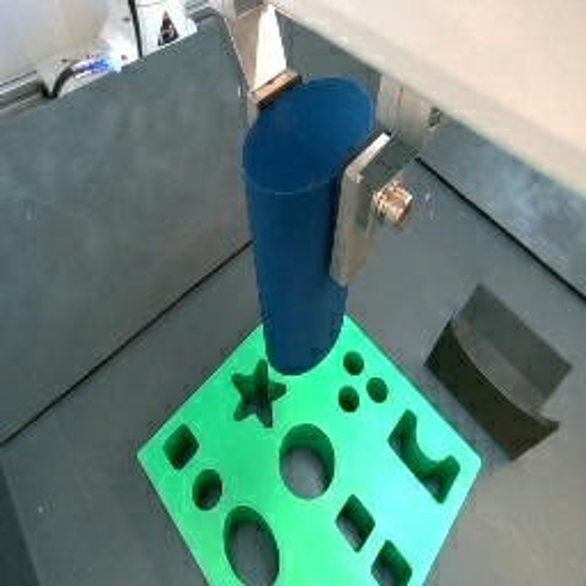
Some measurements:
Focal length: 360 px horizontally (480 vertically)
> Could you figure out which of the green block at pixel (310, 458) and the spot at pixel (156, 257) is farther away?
the spot at pixel (156, 257)
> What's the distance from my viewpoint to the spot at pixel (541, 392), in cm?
around 41.0 cm
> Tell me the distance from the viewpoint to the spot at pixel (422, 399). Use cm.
around 36.4 cm
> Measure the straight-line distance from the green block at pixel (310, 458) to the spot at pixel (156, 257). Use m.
around 0.254 m
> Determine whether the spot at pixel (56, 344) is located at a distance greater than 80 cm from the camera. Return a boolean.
false
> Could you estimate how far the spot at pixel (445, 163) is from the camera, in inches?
around 24.1 in
